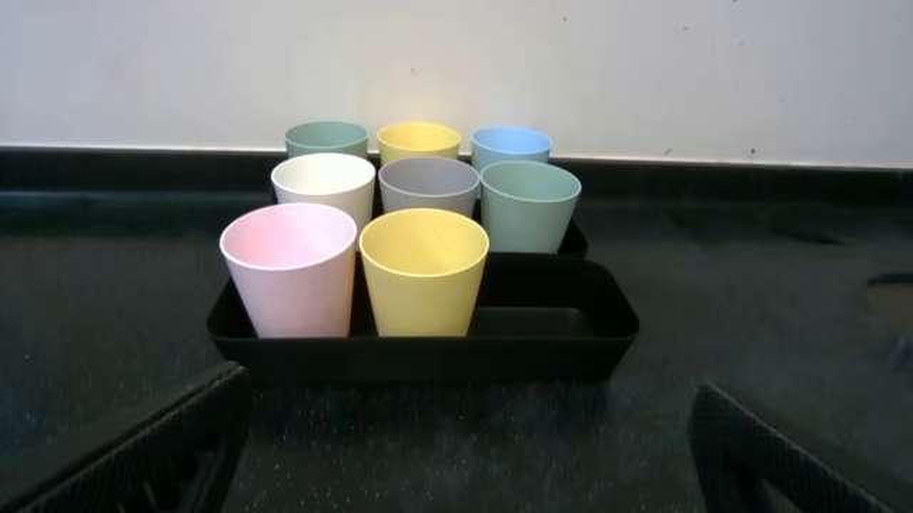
Input: Tell me if the pink cup at (287, 244) is wider than 4.1 cm.
Output: yes
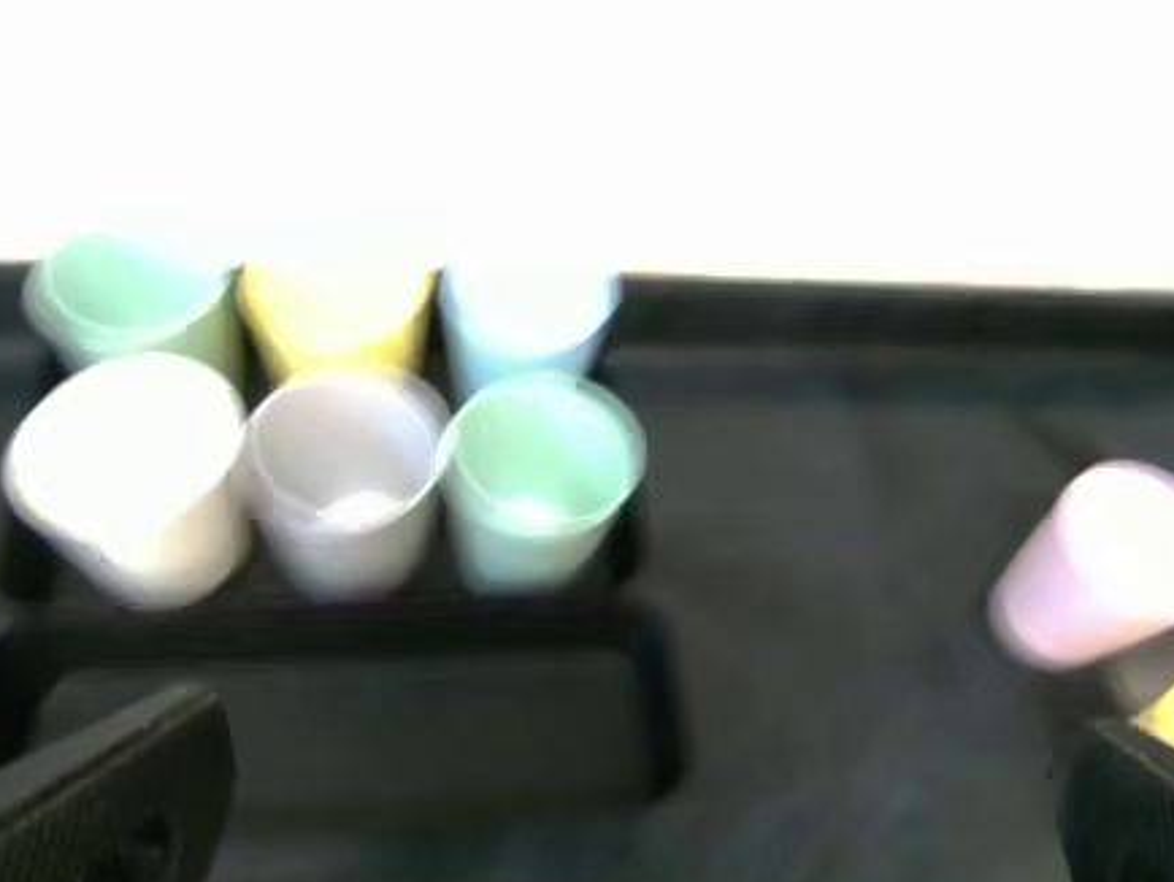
Input: Tell me if the yellow cup at (334, 312) is wider than 3.4 cm.
Output: yes
